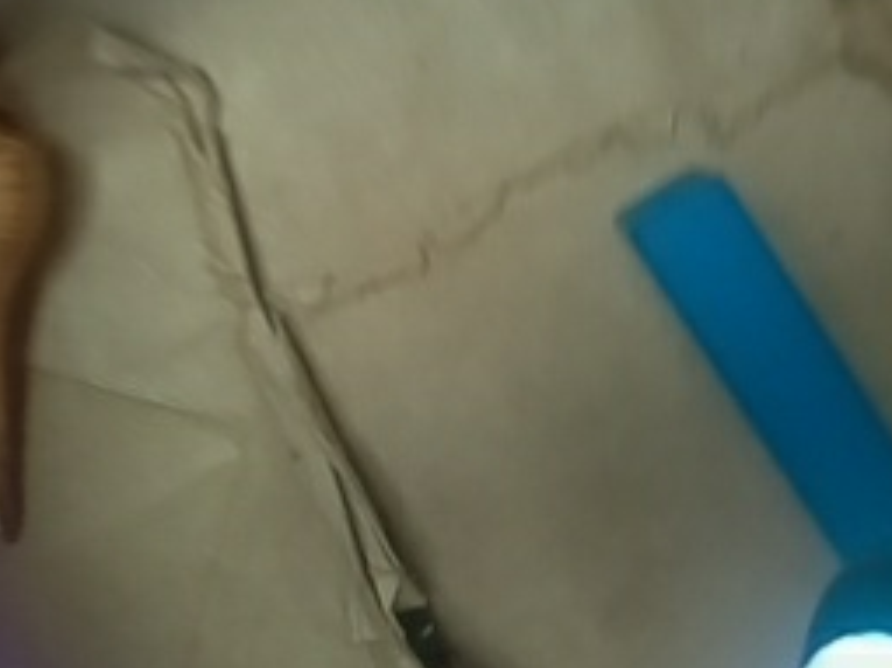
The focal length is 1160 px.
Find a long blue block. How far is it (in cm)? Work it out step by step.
Pixel: (694, 236)
Endpoints: (739, 408), (835, 344)
Apparent size = √((835 − 739)² + (408 − 344)²) = 115 px
Physical size ≈ 1.7 cm
Depth = focal length × physical size ÷ apparent size = 1160 × 1.7 ÷ 115 = 17.1 cm
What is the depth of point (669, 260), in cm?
17.9
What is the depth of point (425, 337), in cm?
18.5
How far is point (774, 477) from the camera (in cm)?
18.0
